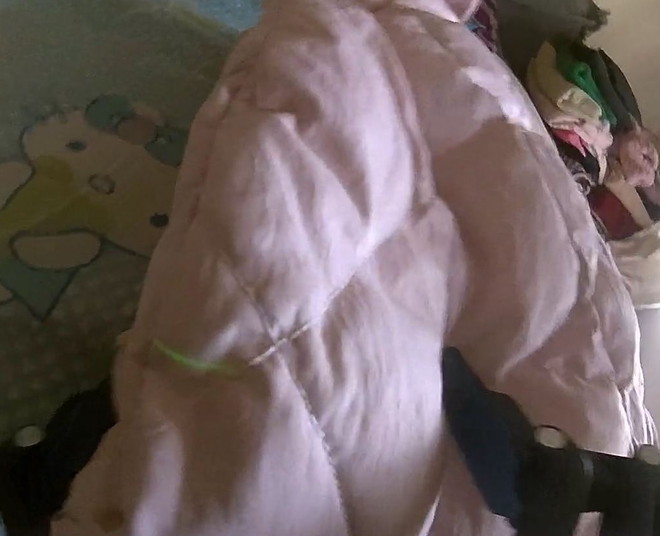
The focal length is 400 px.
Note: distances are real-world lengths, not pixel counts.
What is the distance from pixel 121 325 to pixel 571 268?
152mm

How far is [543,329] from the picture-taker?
0.114 metres

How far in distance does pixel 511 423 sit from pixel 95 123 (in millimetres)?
164

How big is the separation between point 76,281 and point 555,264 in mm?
154

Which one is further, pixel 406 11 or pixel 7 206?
pixel 406 11

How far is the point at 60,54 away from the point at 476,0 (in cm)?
111.0

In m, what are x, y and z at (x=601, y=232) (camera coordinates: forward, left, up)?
(1.536, -1.265, 0.148)

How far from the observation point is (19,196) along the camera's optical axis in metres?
0.097

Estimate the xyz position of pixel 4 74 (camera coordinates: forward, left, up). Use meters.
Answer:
(0.102, 0.123, 0.074)

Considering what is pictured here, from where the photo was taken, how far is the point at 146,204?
13.0cm

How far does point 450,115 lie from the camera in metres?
0.127

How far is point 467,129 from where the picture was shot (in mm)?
128

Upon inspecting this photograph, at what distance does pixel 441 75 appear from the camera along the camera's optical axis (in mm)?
127

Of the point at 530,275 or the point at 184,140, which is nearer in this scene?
the point at 530,275

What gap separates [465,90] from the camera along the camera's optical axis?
129 mm

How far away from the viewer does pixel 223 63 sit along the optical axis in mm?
188

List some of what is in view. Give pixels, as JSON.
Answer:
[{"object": "large pink quilted jacket", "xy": [354, 228]}]

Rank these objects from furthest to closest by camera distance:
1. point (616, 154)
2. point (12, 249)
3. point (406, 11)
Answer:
point (616, 154) → point (406, 11) → point (12, 249)
